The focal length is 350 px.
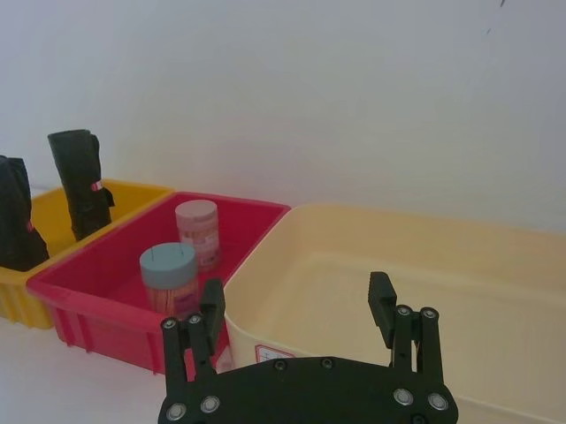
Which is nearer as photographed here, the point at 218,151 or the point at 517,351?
the point at 517,351

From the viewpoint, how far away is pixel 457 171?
1.357 ft

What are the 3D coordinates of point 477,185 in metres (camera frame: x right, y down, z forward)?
(0.234, -0.033, 0.412)

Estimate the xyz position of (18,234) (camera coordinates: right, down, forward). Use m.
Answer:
(-0.266, 0.023, 0.349)

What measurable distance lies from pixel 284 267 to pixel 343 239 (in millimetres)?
86

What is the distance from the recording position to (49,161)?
26.94 inches

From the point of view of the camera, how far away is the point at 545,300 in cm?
36.6

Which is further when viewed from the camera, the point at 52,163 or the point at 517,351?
the point at 52,163

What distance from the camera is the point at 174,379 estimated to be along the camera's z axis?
121mm

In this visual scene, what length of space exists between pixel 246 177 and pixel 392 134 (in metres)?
0.221

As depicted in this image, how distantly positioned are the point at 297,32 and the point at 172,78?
20.0cm

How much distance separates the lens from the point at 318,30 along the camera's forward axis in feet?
1.264

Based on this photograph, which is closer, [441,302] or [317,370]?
[317,370]

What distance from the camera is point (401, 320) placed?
0.145 meters

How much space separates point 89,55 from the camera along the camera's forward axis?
1.739 feet

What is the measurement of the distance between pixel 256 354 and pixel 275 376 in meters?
0.136

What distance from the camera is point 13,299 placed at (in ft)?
1.106

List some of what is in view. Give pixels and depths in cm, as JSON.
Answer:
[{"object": "cream bin", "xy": [398, 256], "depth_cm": 42.6}]
